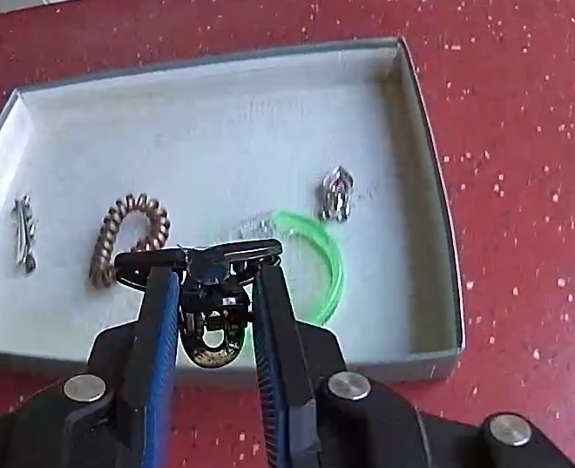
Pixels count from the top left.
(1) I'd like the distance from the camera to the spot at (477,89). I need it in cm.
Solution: 34.2
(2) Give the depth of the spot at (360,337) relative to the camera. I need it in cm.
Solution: 26.1
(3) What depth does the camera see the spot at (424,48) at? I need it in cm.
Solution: 37.0
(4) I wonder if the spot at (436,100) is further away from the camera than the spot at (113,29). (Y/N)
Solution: N
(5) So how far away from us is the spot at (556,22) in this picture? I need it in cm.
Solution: 36.7
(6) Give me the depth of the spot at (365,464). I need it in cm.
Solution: 6.7
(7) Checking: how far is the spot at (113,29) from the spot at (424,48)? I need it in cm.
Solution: 27.9
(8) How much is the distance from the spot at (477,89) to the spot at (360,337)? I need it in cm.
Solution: 19.2
